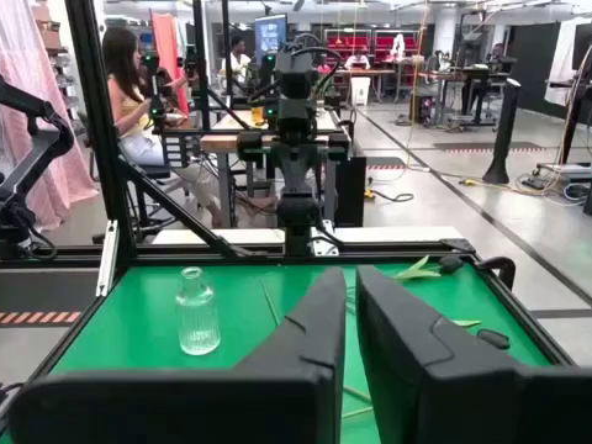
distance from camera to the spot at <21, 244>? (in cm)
That's 84 cm.
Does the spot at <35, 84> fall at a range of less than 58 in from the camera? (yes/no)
no
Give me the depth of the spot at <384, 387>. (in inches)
That's 3 in.
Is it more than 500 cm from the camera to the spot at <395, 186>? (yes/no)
no
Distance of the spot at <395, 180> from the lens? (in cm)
Looks like 395 cm.
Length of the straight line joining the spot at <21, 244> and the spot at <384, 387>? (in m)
They're about 0.97 m apart.
